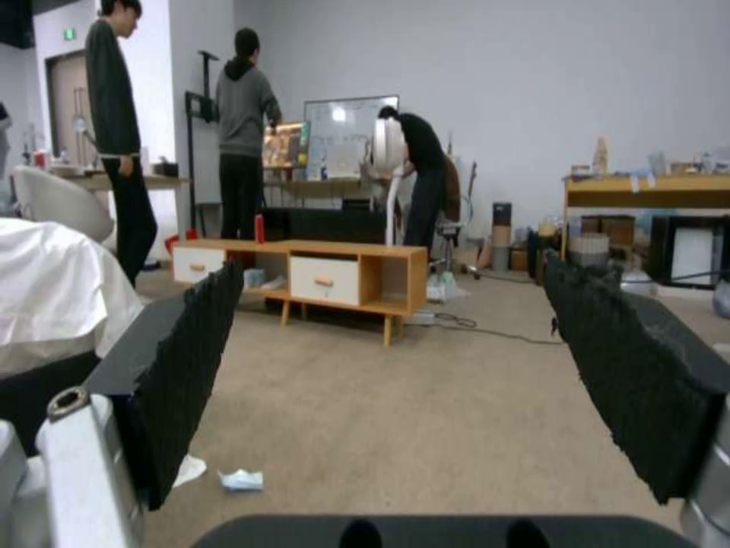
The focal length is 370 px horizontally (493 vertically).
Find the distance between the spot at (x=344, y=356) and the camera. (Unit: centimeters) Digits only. 182.7
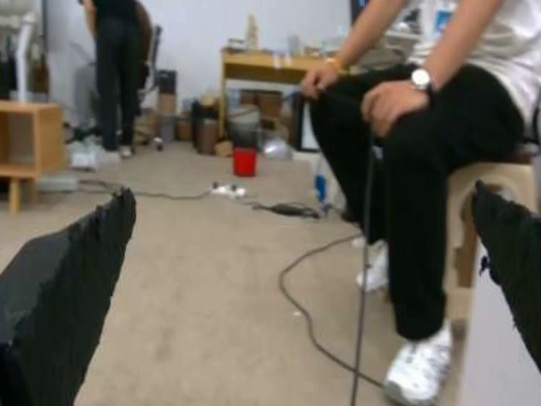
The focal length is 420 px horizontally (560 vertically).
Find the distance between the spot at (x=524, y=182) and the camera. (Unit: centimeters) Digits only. 115.4
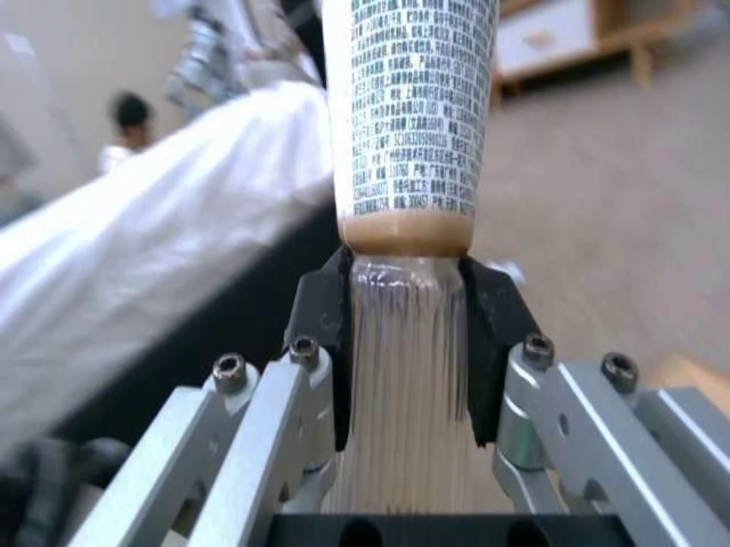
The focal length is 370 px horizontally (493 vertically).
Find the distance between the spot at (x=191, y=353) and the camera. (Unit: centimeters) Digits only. 68.7
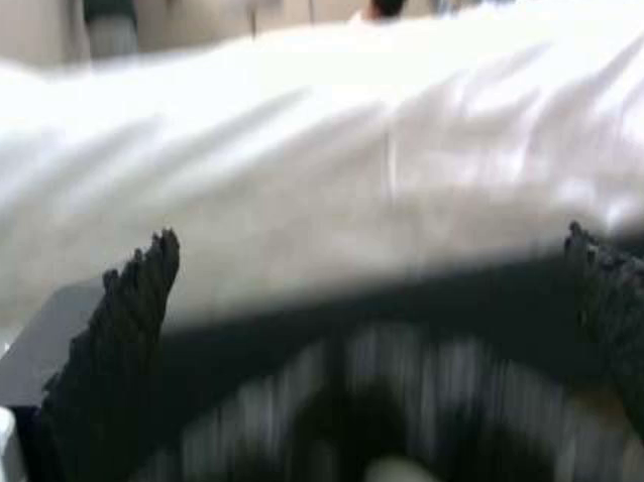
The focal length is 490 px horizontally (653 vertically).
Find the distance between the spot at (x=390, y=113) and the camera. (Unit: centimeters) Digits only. 44.2
